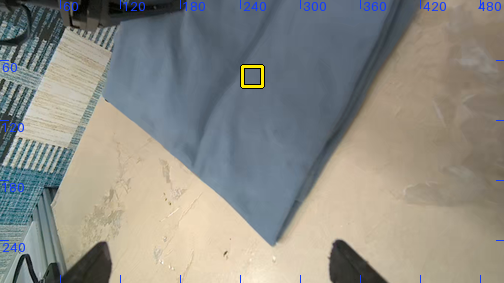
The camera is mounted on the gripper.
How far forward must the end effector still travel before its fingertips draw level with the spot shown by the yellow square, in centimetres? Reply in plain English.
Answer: Approx. 17.1 centimeters.
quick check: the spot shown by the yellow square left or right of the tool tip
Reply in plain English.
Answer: Should be right.
